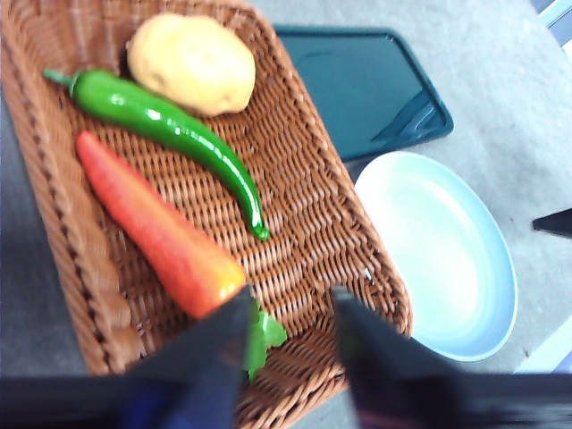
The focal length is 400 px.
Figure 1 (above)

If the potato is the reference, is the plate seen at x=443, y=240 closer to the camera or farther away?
farther

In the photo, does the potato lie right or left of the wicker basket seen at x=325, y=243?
left

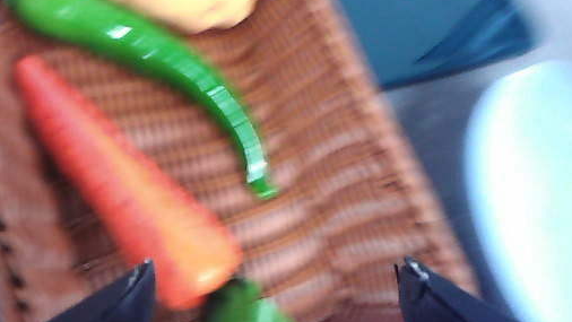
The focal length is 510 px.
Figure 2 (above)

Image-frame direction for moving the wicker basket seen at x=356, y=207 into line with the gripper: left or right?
left

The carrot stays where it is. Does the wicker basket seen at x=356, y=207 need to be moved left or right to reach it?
left

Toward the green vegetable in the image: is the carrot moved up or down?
up

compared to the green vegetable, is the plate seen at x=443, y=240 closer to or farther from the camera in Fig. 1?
farther

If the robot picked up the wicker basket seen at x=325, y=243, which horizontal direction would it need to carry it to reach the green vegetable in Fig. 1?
left

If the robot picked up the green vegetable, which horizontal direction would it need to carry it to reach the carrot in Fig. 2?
right

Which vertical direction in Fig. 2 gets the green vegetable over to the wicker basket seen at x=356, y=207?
down

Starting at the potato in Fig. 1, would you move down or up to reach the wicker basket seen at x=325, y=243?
down

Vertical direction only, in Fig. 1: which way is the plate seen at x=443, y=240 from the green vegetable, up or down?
down

